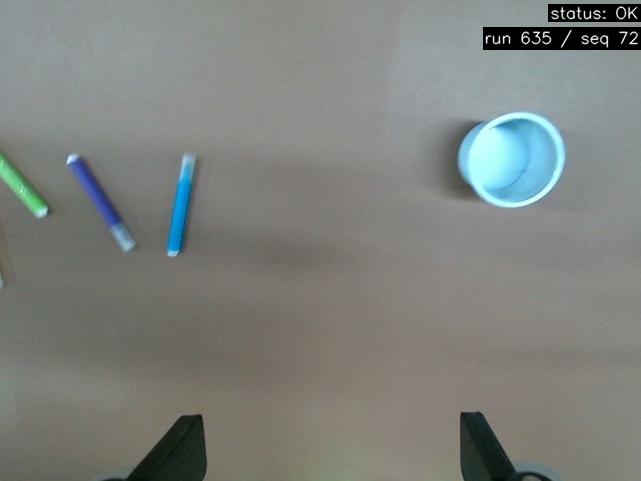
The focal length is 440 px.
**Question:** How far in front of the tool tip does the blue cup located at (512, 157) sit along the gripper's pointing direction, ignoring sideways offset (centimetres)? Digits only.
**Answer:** 35.7

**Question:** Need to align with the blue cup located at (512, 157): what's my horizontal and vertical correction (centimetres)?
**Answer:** right by 18.9, up by 14.1

